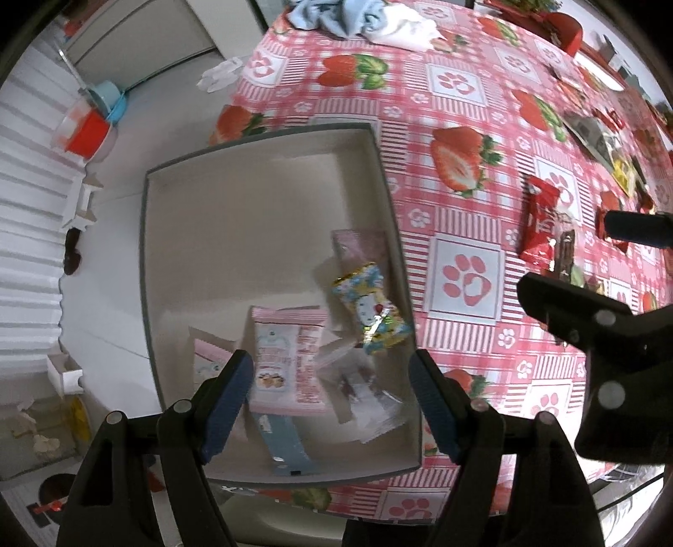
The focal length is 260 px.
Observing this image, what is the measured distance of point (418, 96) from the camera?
0.723 ft

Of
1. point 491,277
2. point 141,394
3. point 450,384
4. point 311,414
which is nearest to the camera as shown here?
point 450,384

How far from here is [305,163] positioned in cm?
21.0

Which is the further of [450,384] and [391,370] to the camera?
[391,370]

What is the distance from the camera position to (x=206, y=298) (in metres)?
0.200

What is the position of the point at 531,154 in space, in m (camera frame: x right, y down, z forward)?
(0.228, -0.151, 0.198)

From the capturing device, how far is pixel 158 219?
196 mm

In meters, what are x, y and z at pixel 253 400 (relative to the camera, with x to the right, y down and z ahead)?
(-0.060, 0.087, 0.179)

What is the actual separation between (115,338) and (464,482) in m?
1.398

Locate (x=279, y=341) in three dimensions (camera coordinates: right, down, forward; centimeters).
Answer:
(-3.7, 4.0, 18.3)

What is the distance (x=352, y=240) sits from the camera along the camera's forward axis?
20.3cm

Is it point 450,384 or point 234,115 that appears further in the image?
point 234,115

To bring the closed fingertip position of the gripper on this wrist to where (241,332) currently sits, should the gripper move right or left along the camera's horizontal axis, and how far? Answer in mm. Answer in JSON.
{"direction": "left", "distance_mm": 71}

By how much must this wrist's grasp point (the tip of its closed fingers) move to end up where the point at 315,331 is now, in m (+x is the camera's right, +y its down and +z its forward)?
(-0.011, -0.002, 0.059)

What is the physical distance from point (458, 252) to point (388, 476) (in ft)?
0.655

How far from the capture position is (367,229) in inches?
8.04

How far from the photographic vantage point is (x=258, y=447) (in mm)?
189

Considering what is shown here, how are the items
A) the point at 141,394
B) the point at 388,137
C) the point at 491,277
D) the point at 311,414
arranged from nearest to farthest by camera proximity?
1. the point at 311,414
2. the point at 491,277
3. the point at 388,137
4. the point at 141,394

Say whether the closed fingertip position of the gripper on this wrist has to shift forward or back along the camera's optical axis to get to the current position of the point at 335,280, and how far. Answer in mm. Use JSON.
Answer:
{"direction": "forward", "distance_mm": 63}

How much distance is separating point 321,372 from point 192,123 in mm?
1337

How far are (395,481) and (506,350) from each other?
16.4 centimetres

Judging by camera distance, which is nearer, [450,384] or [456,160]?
[450,384]

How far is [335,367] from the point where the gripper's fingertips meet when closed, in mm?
65

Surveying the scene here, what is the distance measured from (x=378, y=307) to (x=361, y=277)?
2.6 centimetres

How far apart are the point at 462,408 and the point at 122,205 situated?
152.0cm

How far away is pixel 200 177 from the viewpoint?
204mm

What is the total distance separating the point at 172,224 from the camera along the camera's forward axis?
0.201 meters
